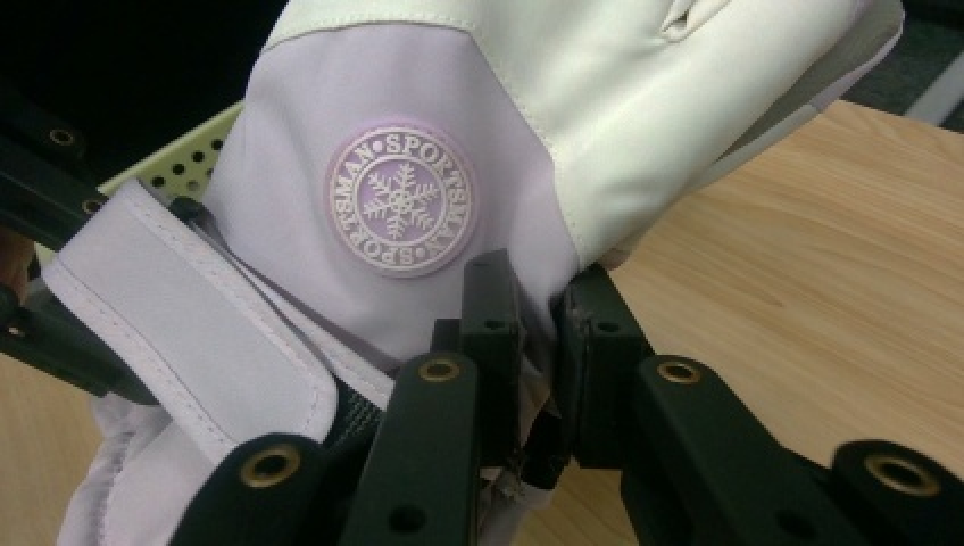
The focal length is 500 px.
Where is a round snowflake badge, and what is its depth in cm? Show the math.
Location: (399, 185)
Opposite edges: (401, 126), (401, 274)
Span in pixels = 274 - 126 = 148 px
Physical span: about 2.7 cm
Distance from the camera = focal length * physical span / span in pixels = 500 * 2.7 / 148 = 9.1 cm
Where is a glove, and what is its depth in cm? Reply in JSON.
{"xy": [460, 130], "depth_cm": 9.1}
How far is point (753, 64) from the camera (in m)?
0.081
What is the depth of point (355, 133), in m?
0.091
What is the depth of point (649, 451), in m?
0.071
